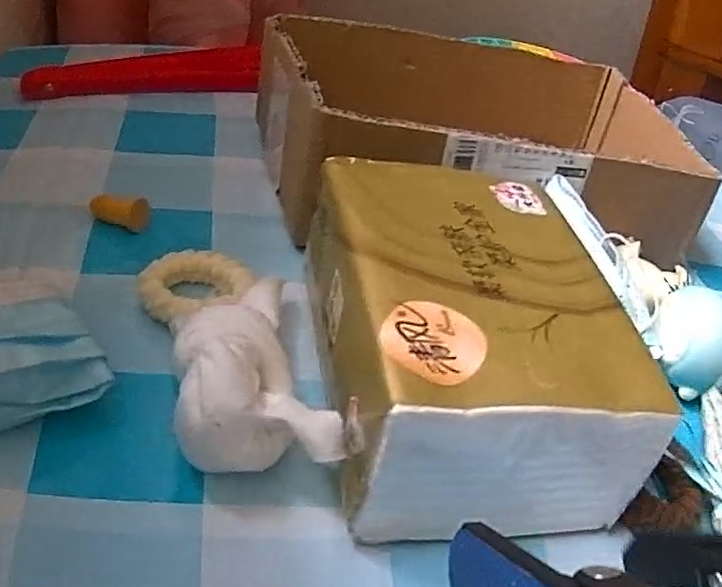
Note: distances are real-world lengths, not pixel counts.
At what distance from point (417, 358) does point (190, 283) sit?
0.423 ft

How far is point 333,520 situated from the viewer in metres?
0.206

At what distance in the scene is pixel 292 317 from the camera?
0.907ft

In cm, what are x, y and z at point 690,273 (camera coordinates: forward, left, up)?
(37.9, -19.2, 1.5)

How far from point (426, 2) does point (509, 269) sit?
3.459 ft

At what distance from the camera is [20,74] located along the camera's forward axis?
425mm

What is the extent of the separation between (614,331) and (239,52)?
13.50 inches

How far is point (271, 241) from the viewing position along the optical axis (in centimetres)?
31.5

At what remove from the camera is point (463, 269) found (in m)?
0.216

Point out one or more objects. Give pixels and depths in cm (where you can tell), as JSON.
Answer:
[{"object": "gold tissue pack", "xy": [474, 331], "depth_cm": 19.3}, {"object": "cream ring", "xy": [186, 287]}, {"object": "knotted white cloth", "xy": [237, 407], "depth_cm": 19.1}, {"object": "open cardboard box", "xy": [466, 130]}]

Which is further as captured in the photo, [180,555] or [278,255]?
[278,255]

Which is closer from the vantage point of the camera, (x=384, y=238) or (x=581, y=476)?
(x=581, y=476)

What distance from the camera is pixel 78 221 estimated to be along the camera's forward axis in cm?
30.1

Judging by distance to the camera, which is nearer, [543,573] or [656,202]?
[543,573]

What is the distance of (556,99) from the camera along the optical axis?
42.9 cm

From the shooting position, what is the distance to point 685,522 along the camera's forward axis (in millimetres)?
216

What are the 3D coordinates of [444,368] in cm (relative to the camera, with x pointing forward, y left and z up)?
(18.1, -2.2, -1.9)

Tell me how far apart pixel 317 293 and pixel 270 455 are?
7.6 cm
